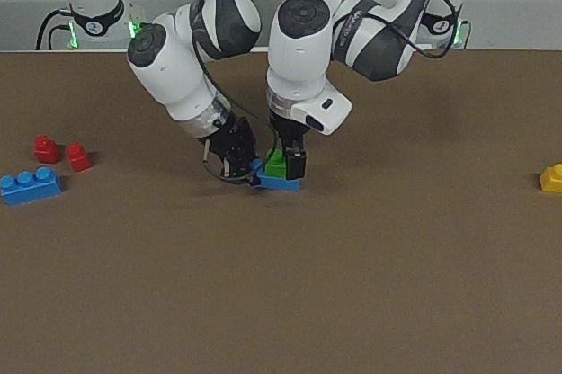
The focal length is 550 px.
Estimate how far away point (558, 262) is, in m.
0.95
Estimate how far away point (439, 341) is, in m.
0.87
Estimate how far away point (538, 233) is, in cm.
98.3
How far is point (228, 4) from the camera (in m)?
0.81
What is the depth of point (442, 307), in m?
0.90
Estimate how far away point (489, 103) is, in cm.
115.2
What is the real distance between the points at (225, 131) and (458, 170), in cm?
46.8
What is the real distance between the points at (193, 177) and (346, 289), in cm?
35.0
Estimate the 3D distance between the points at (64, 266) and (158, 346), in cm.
22.0
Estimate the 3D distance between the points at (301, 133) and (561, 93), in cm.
64.8
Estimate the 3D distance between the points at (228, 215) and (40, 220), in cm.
33.5
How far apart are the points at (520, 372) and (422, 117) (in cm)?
51.1
